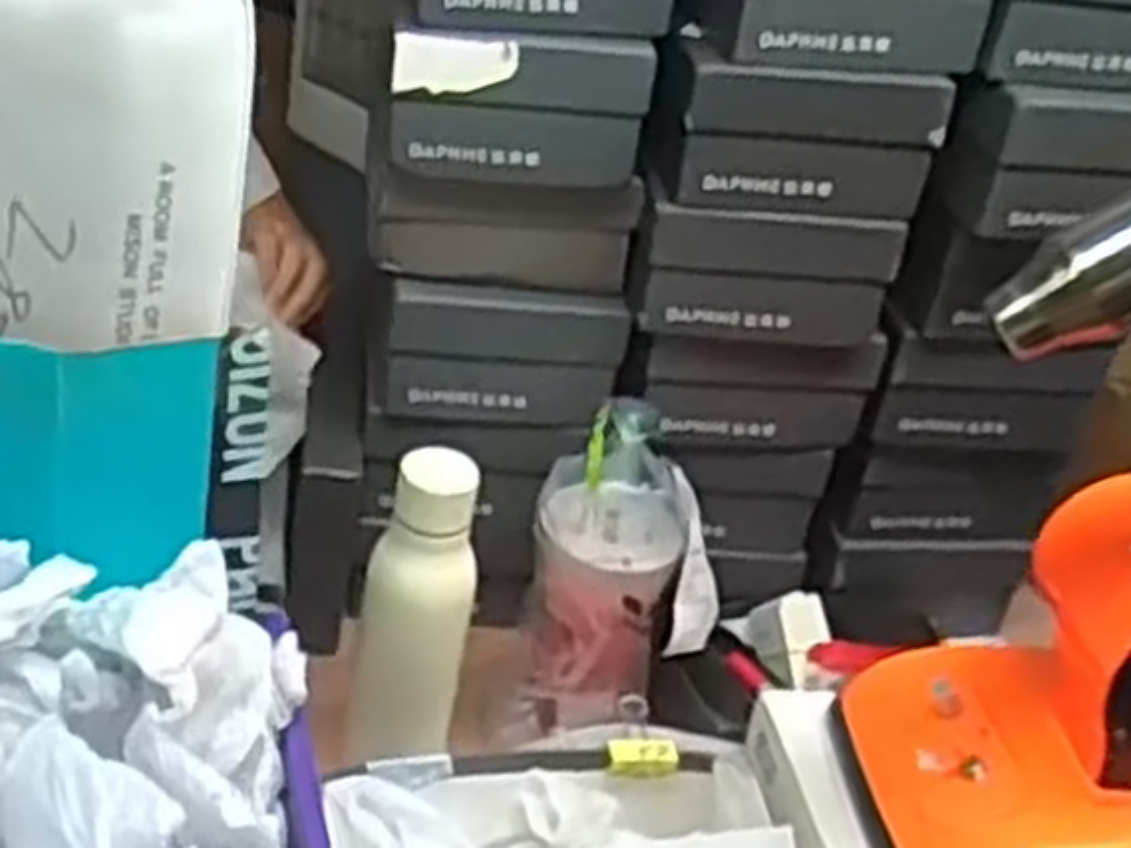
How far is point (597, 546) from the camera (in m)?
0.924
